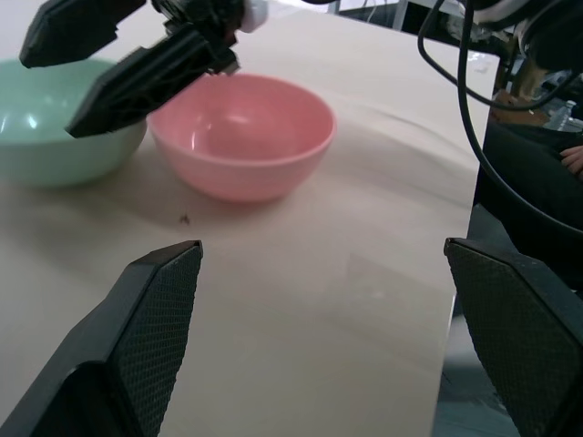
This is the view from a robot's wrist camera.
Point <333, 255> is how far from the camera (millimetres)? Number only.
245
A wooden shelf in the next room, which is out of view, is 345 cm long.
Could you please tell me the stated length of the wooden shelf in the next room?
345 cm
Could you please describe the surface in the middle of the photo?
It is a smooth, white tabletop.
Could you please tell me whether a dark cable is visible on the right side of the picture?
Yes, a dark cable curves down the right side of the picture.
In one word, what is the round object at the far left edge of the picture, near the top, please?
Bowl
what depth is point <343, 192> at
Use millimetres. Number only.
297
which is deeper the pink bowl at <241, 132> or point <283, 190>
pink bowl at <241, 132>
